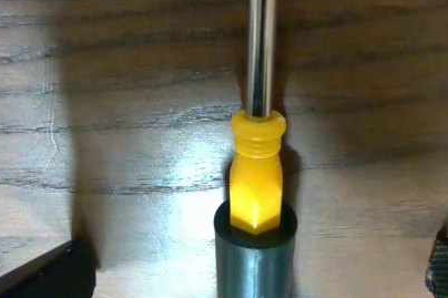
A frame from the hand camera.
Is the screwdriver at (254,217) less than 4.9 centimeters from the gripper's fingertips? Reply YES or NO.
YES

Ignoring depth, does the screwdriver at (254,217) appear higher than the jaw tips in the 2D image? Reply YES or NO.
YES

